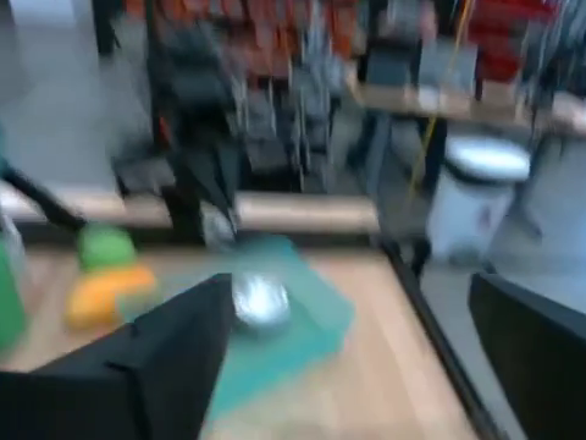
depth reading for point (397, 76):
2.12 metres
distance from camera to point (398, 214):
2.47 metres
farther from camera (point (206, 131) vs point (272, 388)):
point (272, 388)
